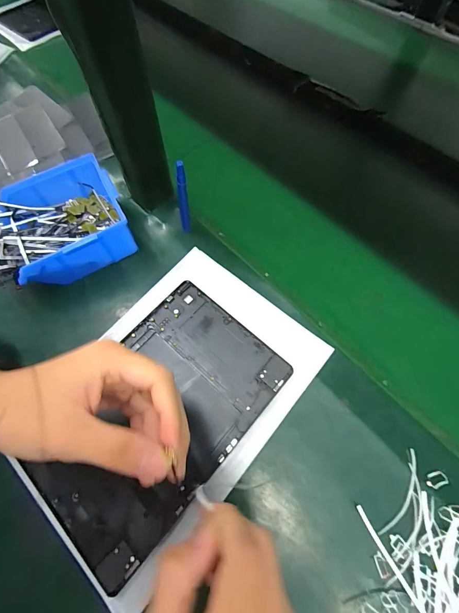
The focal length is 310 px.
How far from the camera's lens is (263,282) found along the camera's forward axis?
0.36m

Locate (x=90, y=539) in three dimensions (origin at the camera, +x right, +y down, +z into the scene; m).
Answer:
(-0.118, 0.193, 0.269)

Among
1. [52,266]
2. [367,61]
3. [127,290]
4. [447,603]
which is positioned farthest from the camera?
[367,61]

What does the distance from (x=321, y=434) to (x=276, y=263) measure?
0.619 ft

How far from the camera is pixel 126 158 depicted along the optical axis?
1.169 feet

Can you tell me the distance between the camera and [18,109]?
480 mm

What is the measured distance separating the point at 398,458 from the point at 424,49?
0.73 m

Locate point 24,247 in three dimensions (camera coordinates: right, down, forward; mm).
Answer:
(-228, -68, 327)

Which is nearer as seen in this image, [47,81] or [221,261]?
[221,261]

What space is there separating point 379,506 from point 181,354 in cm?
21.9

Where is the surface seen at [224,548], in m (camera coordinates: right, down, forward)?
(-0.003, 0.128, 0.175)

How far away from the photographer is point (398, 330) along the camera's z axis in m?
0.35

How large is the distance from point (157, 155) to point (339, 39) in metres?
0.58

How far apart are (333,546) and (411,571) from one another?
2.32 inches

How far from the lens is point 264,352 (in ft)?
1.07

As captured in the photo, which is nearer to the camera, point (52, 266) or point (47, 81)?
point (52, 266)

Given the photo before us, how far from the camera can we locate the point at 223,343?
0.33m

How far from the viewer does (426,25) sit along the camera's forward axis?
0.57m

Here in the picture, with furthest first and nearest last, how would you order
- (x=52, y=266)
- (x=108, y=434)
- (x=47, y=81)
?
(x=47, y=81)
(x=52, y=266)
(x=108, y=434)

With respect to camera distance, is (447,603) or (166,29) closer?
(447,603)

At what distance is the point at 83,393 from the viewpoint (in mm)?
192

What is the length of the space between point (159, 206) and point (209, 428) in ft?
0.90

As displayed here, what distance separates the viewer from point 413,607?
0.832ft
